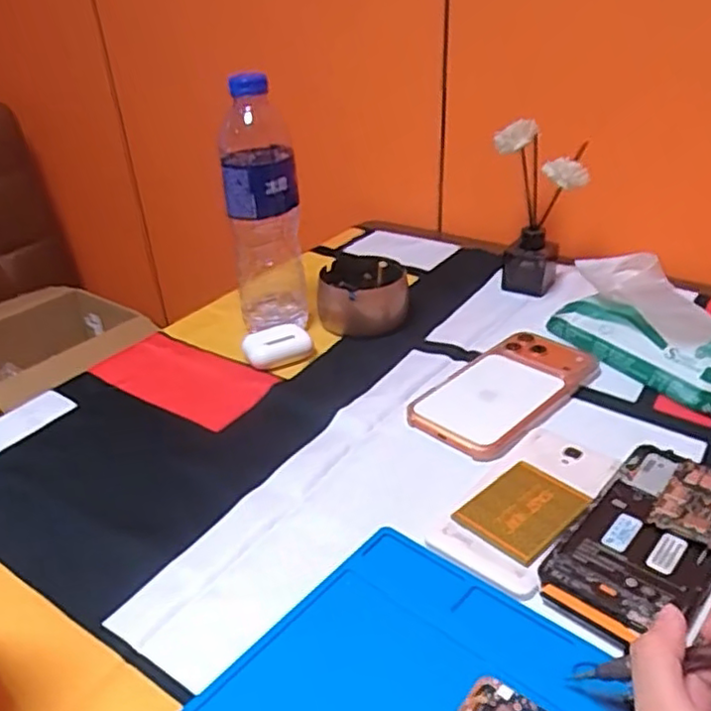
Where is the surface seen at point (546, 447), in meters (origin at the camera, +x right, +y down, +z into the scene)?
(0.135, 0.066, 0.474)

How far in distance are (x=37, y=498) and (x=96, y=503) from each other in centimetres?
4.6

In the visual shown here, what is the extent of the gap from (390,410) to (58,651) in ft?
0.949

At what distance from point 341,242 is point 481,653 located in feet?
2.012

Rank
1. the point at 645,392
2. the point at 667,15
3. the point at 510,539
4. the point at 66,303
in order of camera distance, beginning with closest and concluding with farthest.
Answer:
the point at 510,539, the point at 645,392, the point at 667,15, the point at 66,303

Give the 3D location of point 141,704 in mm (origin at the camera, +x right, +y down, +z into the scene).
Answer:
(-107, 175, 316)

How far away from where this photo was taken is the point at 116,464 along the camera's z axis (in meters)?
0.482

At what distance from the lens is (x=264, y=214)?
577 mm

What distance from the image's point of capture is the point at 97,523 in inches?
16.75

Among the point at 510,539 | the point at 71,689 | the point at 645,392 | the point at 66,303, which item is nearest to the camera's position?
the point at 71,689

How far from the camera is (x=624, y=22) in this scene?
768 millimetres

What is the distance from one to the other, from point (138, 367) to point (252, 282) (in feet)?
0.631

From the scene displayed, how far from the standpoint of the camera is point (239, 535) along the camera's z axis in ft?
1.359

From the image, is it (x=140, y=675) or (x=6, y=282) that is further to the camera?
(x=6, y=282)

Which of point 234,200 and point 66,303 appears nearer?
point 234,200

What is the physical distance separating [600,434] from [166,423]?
33.6 centimetres

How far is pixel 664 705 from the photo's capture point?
0.800 ft

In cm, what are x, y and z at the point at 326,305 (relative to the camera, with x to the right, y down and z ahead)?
(-2.8, -4.7, 64.0)

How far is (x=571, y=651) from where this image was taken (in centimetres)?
33.4

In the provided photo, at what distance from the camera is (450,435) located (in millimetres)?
487

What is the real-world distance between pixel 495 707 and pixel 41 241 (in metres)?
1.268

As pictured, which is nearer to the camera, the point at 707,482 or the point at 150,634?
the point at 150,634

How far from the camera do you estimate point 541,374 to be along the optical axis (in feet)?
1.768
